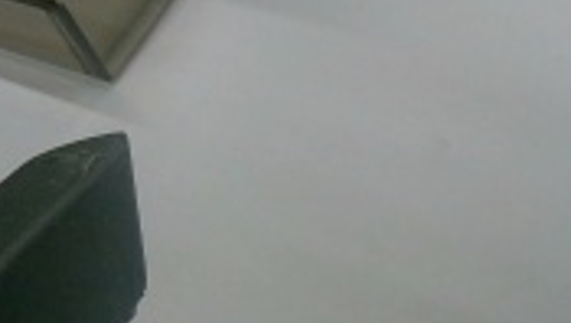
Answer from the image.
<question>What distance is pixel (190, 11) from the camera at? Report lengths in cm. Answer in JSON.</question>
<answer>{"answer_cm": 22}</answer>
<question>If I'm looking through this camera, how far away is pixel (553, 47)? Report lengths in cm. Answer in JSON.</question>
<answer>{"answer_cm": 19}</answer>
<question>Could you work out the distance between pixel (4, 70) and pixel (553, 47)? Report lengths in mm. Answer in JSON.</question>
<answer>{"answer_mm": 157}</answer>
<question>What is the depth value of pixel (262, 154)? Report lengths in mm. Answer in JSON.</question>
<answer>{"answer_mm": 185}</answer>
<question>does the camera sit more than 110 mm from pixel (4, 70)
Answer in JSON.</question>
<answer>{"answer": true}</answer>
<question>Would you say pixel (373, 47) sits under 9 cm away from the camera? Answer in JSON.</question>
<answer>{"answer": false}</answer>
